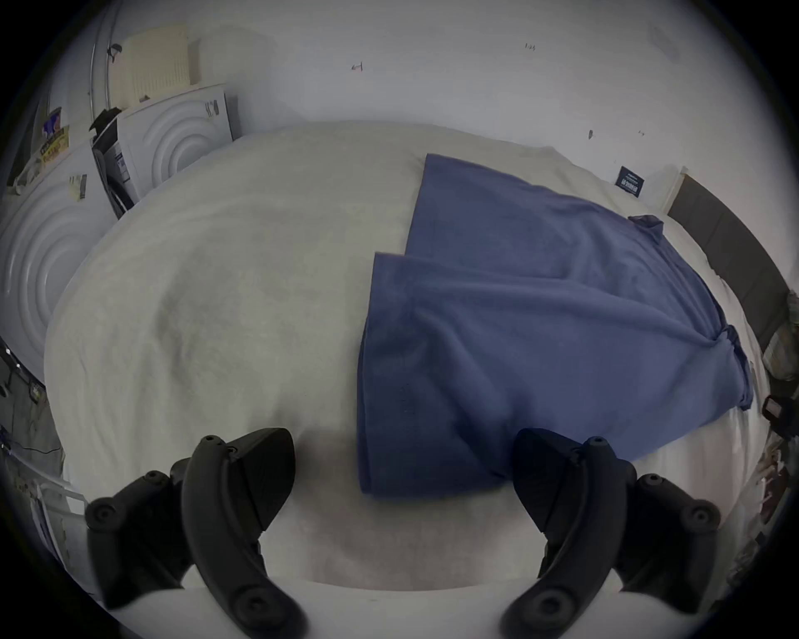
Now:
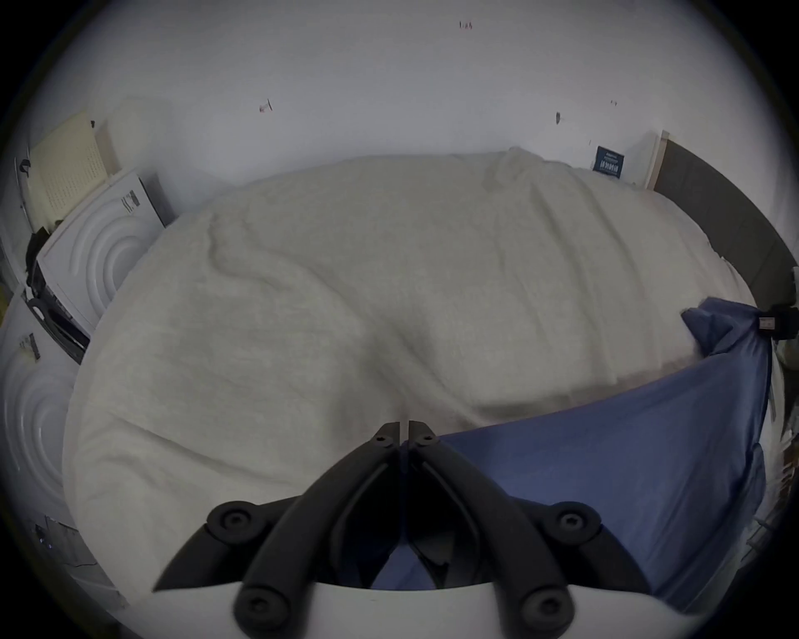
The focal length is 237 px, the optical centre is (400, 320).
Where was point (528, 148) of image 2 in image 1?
[563, 151]
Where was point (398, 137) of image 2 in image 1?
[460, 116]
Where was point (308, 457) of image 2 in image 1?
[411, 192]
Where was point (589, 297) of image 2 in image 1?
[587, 205]
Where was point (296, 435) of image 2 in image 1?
[403, 185]
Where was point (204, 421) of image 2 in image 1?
[314, 180]
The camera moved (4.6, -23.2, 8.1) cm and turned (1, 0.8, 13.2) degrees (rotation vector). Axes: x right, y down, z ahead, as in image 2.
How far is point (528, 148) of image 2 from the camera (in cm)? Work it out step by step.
Same point in image 1: (563, 151)
Lens distortion: too large to triangulate
Depth ≈ 61.3 cm
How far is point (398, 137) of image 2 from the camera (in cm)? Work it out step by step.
Same point in image 1: (460, 116)
Lens distortion: too large to triangulate
Depth ≈ 61.6 cm
